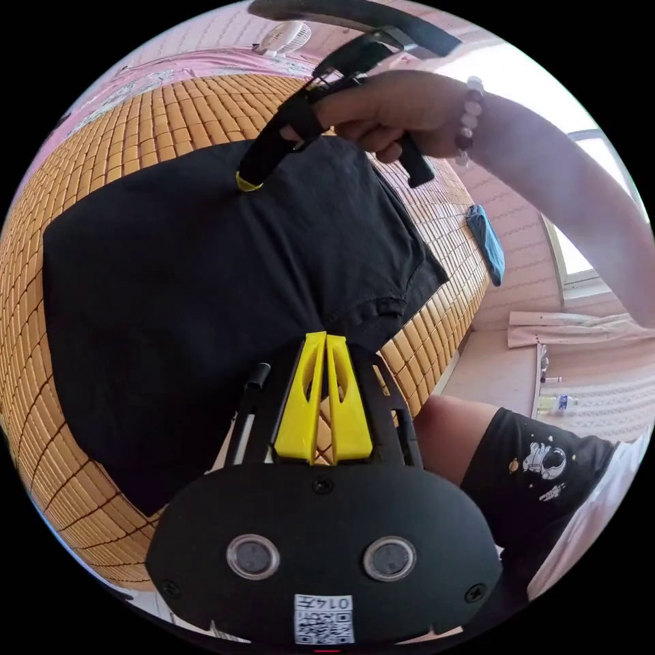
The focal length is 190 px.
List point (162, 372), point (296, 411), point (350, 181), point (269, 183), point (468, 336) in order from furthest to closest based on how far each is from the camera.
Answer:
point (468, 336), point (350, 181), point (269, 183), point (162, 372), point (296, 411)

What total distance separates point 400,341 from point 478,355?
4.907 feet

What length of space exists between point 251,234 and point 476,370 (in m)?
1.542

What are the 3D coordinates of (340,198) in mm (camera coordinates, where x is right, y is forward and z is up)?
(12, 188, 155)

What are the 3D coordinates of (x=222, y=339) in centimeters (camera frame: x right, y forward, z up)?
(-7.4, 12.0, -0.4)

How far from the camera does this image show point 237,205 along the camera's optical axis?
0.133 metres

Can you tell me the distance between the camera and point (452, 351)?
270mm

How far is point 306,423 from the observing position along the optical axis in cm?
6.9

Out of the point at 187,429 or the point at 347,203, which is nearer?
the point at 187,429

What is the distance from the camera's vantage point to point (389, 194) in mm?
232

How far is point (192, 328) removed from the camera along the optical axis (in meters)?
0.110

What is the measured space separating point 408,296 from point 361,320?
84mm

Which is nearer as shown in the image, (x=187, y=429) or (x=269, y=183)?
(x=187, y=429)

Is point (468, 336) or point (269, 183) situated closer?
point (269, 183)

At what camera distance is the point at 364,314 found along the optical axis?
0.600ft

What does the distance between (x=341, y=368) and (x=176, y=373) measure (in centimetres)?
10.8

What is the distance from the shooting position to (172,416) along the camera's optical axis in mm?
95

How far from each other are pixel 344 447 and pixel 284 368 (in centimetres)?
4.8

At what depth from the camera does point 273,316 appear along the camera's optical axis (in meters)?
0.140

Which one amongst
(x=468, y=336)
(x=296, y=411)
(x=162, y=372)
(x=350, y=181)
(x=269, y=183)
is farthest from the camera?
(x=468, y=336)

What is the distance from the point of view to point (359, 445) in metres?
0.062

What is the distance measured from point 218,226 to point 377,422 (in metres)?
0.171

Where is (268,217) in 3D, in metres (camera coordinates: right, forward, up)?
(-0.054, 0.146, 0.102)
